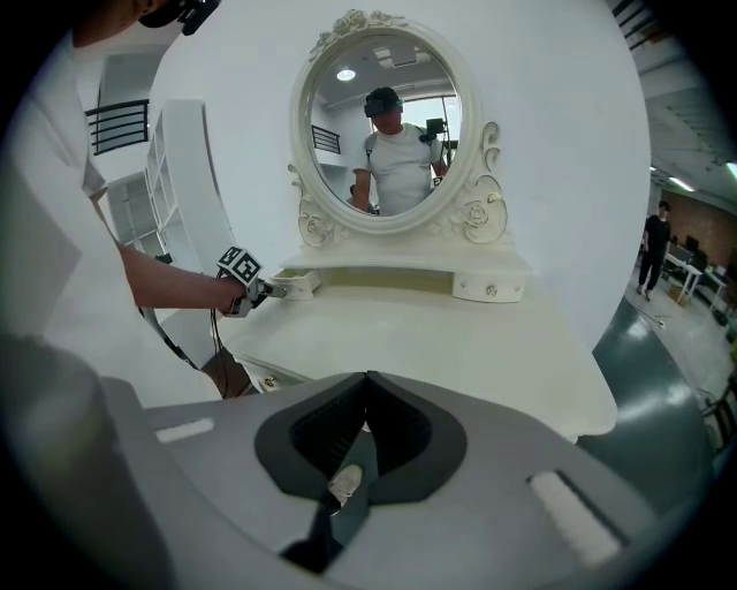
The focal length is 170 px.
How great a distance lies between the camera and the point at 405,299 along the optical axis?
1.493 ft

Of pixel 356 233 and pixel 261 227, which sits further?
pixel 261 227

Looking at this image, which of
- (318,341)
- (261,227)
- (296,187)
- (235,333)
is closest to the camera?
(318,341)

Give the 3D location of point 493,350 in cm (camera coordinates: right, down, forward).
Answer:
(22.7, 10.8, 26.6)

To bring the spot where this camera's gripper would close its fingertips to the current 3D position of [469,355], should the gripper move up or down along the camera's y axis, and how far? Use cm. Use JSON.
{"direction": "down", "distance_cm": 6.1}

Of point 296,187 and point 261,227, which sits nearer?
point 296,187

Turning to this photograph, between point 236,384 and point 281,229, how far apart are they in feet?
2.585

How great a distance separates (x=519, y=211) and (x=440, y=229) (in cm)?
22.1

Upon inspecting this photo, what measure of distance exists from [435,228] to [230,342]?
0.661 metres

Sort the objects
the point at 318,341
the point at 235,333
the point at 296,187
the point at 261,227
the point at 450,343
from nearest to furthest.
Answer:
the point at 450,343 → the point at 318,341 → the point at 235,333 → the point at 296,187 → the point at 261,227

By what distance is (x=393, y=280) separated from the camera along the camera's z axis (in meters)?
0.547

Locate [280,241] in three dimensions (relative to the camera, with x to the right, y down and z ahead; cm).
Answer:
(-42.2, -24.1, 76.9)

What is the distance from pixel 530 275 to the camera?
0.998ft

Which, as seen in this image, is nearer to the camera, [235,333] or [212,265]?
[235,333]

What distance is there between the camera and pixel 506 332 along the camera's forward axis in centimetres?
29.3

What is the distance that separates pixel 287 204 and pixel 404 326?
65.6cm

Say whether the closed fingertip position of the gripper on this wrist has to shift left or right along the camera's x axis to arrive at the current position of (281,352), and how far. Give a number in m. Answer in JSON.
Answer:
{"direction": "left", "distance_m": 0.189}

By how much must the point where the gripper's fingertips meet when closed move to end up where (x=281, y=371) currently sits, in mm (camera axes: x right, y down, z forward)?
(-173, 114, 216)

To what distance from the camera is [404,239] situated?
0.499 m

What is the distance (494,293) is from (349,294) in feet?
1.281

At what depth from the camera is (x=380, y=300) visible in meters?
0.471

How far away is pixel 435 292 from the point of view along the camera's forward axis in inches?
18.02

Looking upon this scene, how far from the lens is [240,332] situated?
44.0 cm

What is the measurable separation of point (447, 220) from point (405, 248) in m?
0.143

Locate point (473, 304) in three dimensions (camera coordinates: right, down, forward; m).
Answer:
(0.258, 0.033, 0.385)

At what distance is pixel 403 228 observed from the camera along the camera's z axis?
47.7 centimetres

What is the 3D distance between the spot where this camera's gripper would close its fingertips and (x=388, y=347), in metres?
0.232
